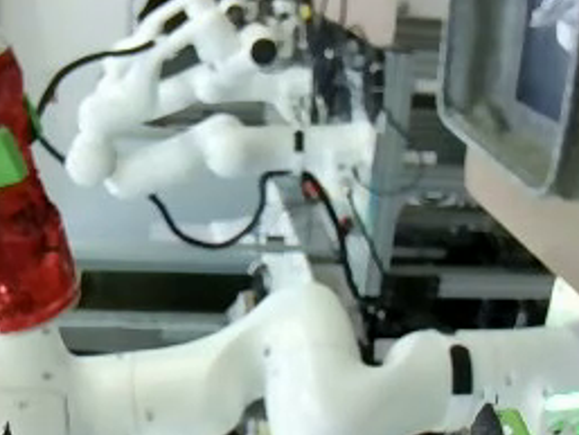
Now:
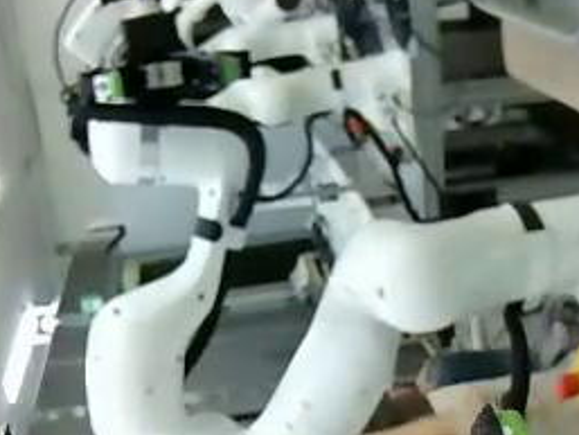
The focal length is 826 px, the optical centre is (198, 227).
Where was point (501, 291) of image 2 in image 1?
[414, 424]
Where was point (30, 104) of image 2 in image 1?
out of view
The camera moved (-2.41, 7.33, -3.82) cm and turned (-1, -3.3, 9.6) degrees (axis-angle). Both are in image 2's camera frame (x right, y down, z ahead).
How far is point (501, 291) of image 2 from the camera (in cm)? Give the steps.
Match in image 1: (414, 424)
Lens distortion: too large to triangulate
Depth by eye: about 85.2 cm
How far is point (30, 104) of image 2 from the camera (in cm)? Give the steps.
Match in image 1: out of view, so can't triangulate
Depth by eye: about 593.3 cm
